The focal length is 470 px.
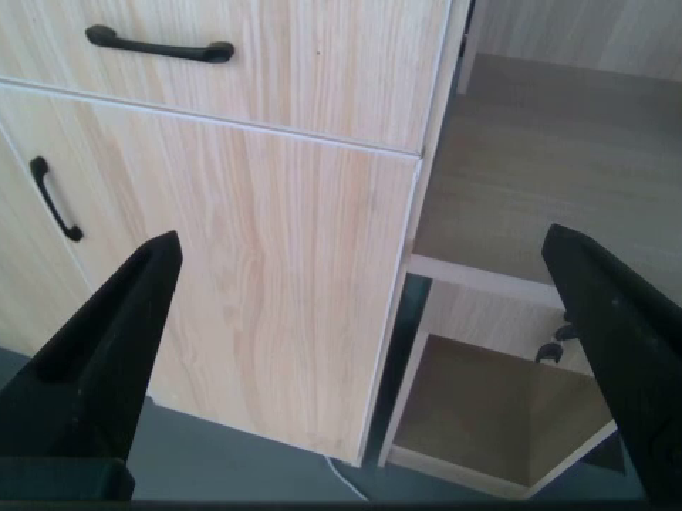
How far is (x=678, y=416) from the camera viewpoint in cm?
8.3

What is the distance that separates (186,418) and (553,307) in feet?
2.861

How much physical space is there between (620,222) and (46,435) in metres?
0.566

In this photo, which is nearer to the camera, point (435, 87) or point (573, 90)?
point (435, 87)

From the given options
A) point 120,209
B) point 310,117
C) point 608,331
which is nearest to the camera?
point 608,331

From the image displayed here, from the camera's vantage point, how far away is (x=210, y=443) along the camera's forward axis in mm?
1015

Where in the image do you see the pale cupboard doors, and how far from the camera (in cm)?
(274, 284), 59.4 cm

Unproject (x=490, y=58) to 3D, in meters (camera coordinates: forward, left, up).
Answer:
(0.747, -0.232, 0.305)

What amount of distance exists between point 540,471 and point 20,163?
0.939m

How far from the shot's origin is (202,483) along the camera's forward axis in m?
0.963

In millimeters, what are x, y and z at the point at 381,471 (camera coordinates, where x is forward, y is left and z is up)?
(990, -85, -460)

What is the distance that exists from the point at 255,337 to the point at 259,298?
0.346 feet

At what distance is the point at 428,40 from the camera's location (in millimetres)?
329

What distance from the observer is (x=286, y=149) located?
434 millimetres

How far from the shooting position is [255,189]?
48.3 cm

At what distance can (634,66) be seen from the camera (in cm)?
72.3

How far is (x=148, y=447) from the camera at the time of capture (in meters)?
1.007
